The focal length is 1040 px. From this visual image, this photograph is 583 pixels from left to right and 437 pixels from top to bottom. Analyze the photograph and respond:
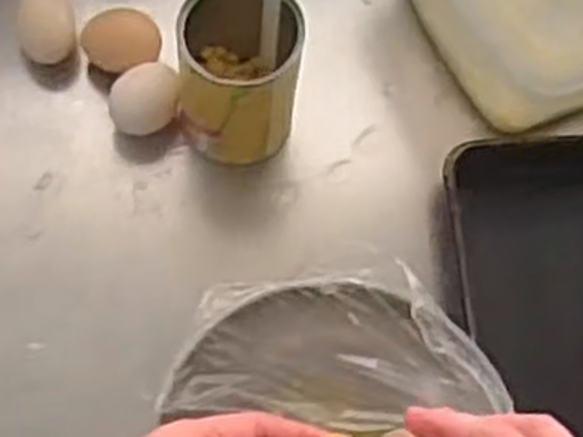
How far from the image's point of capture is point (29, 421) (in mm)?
611

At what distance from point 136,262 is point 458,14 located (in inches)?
10.02

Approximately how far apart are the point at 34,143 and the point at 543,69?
1.059ft

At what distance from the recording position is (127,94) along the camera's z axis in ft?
2.192

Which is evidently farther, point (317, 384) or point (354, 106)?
point (354, 106)

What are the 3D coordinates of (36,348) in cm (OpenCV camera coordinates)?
(-15.7, 8.0, 62.8)

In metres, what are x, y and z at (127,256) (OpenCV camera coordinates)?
(-0.105, 0.024, 0.658)

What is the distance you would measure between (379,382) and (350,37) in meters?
0.269

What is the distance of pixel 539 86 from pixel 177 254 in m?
0.244

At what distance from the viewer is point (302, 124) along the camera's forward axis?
2.308 feet

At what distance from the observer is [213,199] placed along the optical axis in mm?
681

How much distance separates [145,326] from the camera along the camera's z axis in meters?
0.644

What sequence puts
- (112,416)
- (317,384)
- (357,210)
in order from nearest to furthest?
(317,384) < (112,416) < (357,210)

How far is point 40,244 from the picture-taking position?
2.139ft

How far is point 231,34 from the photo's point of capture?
64.3 cm

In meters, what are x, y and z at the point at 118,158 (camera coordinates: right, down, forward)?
(-0.114, -0.040, 0.682)

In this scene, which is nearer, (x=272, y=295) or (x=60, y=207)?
(x=272, y=295)

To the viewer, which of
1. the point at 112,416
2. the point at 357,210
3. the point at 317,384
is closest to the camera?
the point at 317,384

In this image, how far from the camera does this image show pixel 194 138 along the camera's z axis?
681 mm

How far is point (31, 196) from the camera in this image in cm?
66.3

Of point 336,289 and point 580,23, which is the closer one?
point 336,289

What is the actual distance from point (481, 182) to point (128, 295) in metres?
0.252

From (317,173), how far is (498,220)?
0.439 ft
